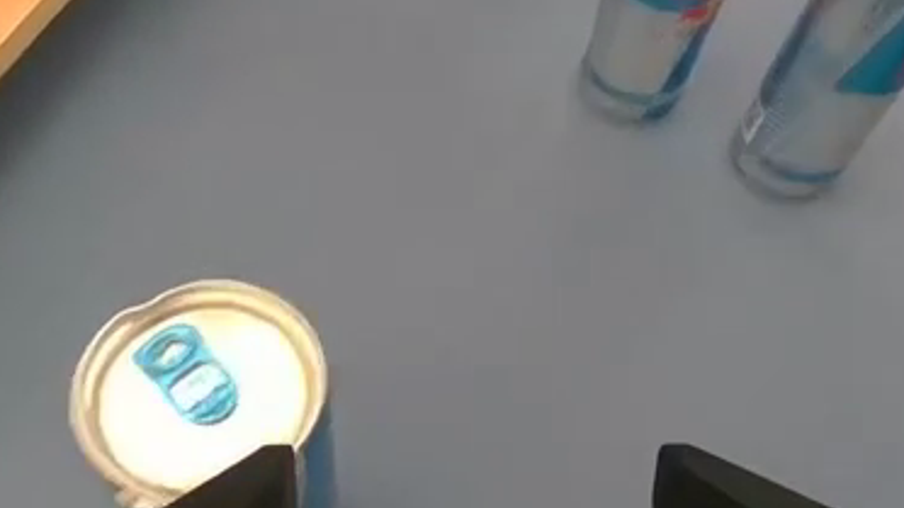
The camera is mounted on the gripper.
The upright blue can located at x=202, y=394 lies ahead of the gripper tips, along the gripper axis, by 4 cm.
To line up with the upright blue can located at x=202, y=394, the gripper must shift left.
